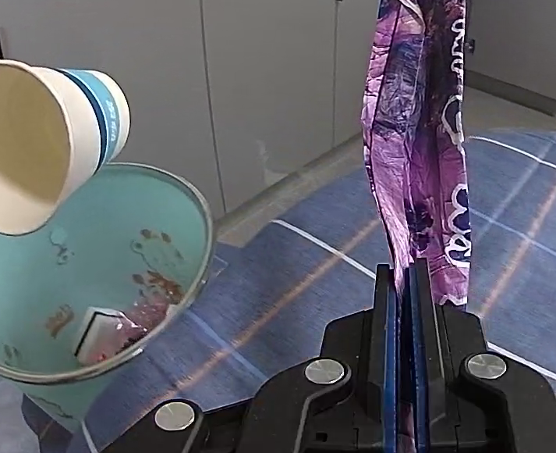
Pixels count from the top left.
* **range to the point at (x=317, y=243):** 301 millimeters.
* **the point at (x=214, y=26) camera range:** 873 millimeters.
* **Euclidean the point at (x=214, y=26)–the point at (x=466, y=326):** 891 millimeters.
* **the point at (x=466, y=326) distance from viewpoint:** 95 millimeters.
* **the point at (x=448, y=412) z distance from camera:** 74 millimeters.
